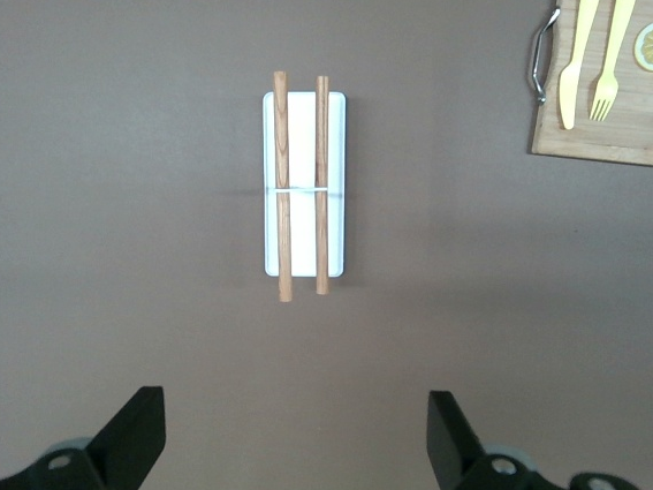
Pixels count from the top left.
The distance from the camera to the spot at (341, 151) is 57 centimetres.
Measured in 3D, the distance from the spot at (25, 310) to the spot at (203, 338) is 25 centimetres.
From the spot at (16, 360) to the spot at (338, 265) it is 48 centimetres.
